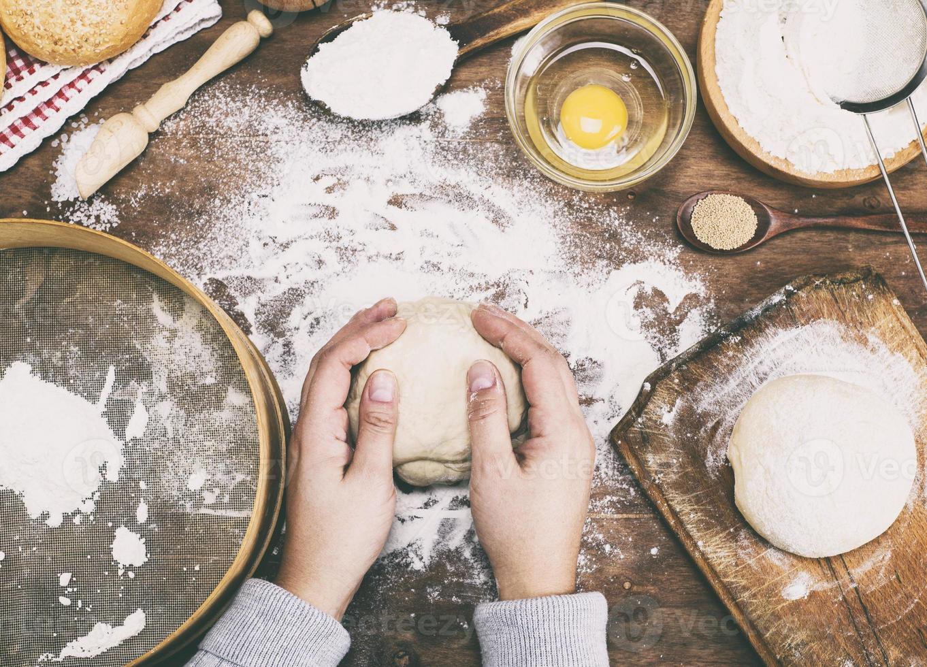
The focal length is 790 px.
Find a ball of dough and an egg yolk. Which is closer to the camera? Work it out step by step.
Ball of dough: at (821, 464), depth ≈ 52.4 cm
Egg yolk: at (593, 117), depth ≈ 57.9 cm
Compare the depths: 52.4 < 57.9
Closer to the camera: ball of dough
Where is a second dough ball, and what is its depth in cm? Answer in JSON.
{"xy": [435, 388], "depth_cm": 52.1}
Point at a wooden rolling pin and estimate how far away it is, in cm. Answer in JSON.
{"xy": [163, 104], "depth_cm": 57.9}
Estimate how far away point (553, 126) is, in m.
0.60
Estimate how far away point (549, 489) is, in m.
0.52
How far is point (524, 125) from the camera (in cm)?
58.4
